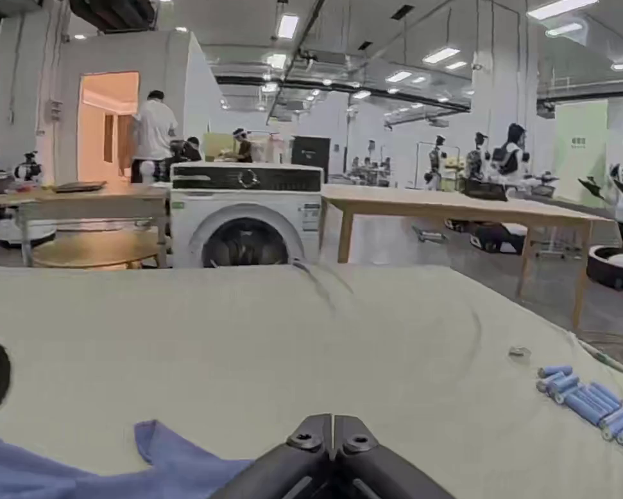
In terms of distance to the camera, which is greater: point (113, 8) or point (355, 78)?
point (355, 78)
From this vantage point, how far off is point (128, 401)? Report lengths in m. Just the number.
0.40
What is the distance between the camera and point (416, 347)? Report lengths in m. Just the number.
0.59
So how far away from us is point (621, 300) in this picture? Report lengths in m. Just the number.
2.45
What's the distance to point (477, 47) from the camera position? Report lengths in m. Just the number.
5.91
